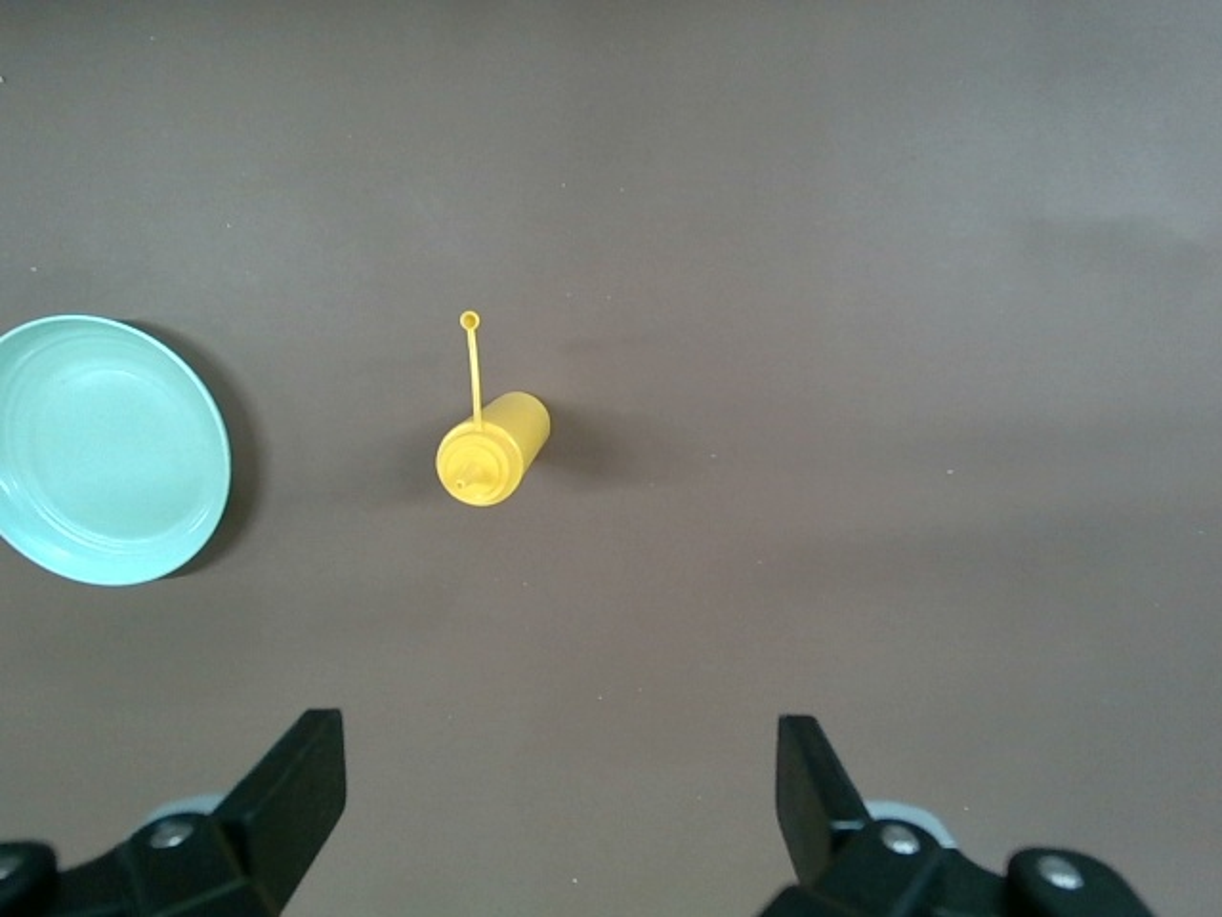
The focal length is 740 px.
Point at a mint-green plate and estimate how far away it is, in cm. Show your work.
Position in the image: (111, 430)
Edges: (115, 321), (115, 583)
Size in pixels = 583 − 321 = 262 px
True size ≈ 19.5 cm
Distance = focal length × true size / size in pixels = 740 × 19.5 / 262 = 55.1 cm
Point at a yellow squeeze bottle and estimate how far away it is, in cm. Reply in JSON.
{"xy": [485, 457], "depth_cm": 38.9}
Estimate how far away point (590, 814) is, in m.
0.60
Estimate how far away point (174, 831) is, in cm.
10.5
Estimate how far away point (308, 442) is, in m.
0.55
